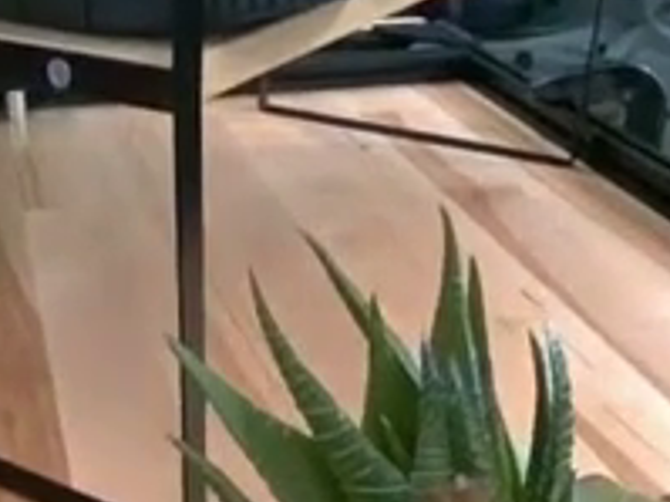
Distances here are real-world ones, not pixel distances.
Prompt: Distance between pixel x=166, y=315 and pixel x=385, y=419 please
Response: 10.4in

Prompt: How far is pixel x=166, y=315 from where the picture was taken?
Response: 18.1in

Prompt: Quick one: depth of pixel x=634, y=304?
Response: 19.5in

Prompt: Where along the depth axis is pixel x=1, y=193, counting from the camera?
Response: 22.5in

